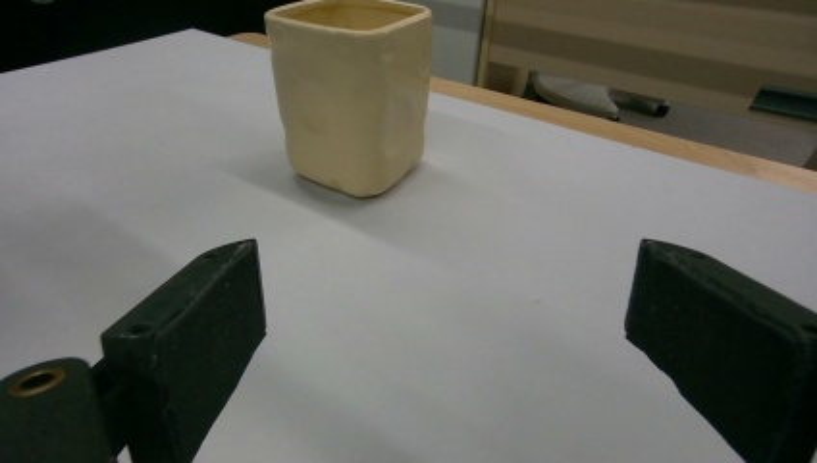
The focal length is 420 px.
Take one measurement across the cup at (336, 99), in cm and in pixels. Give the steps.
Physical span: about 9.8 cm
Endpoints: (278, 99), (428, 99)
Span in pixels = 428 - 278 = 150 px
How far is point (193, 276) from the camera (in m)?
0.074
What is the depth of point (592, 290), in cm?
23.4
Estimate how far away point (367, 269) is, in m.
0.242
